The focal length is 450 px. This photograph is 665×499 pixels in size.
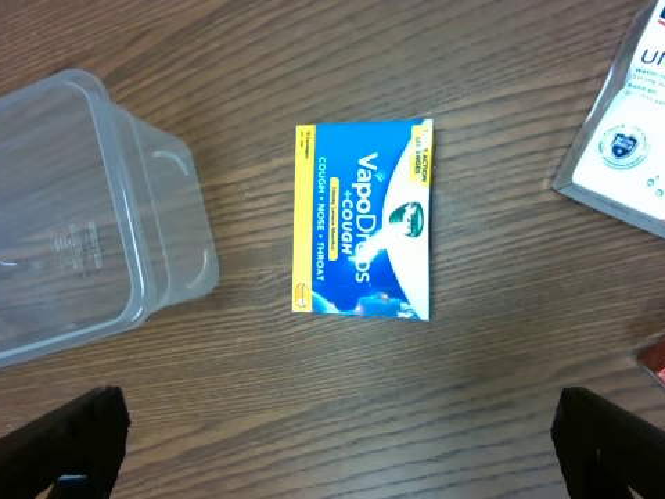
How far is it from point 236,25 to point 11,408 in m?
0.340

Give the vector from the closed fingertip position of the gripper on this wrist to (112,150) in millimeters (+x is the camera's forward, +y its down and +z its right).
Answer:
(124, -83, -108)

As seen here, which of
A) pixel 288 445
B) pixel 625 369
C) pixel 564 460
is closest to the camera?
pixel 564 460

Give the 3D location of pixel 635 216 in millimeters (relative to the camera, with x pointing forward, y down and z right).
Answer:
(229, -17, 156)

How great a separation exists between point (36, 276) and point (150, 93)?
0.168 metres

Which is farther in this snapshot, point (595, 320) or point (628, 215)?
point (595, 320)

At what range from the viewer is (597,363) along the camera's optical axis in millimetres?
253

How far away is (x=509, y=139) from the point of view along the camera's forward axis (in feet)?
0.867

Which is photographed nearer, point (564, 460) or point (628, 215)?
point (564, 460)

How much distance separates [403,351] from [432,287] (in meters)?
0.044

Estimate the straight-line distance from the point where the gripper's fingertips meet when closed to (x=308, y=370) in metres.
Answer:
0.205

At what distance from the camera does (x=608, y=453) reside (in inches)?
2.98

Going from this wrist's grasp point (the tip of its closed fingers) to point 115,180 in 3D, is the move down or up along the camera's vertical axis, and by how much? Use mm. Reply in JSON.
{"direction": "up", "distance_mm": 68}

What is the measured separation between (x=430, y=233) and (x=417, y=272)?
0.036 m

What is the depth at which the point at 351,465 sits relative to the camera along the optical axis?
288 millimetres

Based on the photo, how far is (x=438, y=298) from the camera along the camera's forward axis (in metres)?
0.275

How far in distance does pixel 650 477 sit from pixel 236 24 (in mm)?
326

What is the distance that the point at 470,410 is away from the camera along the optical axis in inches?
10.63

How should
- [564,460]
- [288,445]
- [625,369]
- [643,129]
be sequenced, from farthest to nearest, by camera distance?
[288,445], [625,369], [643,129], [564,460]

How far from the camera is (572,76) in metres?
0.256

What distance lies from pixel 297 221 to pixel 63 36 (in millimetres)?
247

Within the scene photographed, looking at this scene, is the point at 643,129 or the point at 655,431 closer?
the point at 655,431

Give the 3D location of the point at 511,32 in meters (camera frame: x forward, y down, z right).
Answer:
(0.264, -0.129, 0.106)

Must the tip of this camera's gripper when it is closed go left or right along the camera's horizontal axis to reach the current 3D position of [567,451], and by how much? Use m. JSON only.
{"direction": "right", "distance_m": 0.047}

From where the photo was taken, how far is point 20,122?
26.5 centimetres

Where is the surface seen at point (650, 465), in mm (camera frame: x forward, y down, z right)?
(66, 32, 47)

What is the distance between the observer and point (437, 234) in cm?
27.5
